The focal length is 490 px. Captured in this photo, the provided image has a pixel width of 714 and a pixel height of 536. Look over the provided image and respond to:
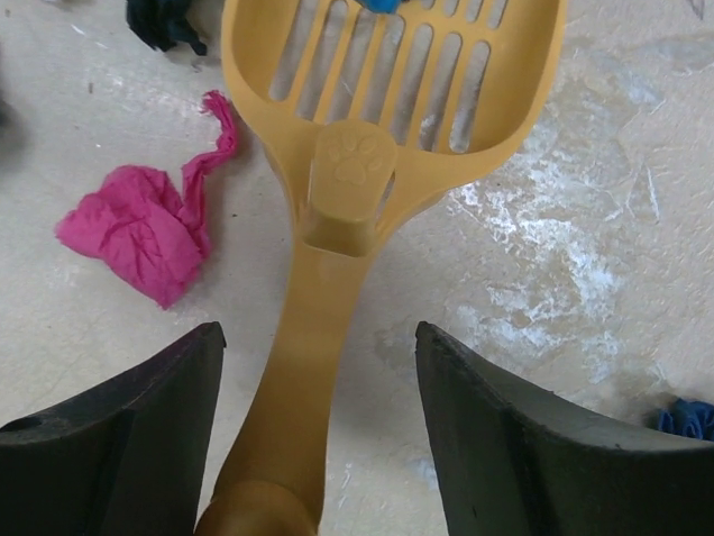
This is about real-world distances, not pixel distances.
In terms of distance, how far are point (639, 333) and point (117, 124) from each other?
222 mm

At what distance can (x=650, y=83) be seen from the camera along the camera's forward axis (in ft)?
0.617

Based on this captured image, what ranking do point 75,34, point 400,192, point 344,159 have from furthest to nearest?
point 75,34 → point 400,192 → point 344,159

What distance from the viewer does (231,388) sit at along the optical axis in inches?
7.82

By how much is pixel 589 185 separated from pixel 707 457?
16.8cm

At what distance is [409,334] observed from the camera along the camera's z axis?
19.8 cm

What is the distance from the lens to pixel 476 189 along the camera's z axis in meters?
0.191

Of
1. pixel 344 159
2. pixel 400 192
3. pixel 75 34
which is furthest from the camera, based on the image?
pixel 75 34

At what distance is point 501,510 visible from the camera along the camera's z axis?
0.262ft

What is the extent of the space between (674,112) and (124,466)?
0.213m

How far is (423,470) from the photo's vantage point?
0.207 metres

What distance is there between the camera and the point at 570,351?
201 millimetres

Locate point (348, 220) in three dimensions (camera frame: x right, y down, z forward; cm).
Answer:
(-0.2, -1.1, 11.2)

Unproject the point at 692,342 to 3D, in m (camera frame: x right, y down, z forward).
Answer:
(0.133, 0.030, 0.203)

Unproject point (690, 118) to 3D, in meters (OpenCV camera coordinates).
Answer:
(0.124, -0.056, 0.190)

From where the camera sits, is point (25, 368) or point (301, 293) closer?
point (301, 293)

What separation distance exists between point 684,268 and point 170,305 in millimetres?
200

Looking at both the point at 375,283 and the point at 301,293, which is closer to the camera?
the point at 301,293

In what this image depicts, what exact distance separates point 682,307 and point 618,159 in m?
0.065

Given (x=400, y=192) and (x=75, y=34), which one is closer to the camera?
(x=400, y=192)

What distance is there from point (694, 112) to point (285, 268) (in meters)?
0.164

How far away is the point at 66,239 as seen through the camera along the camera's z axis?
170 millimetres

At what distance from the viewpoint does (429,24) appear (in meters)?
0.181
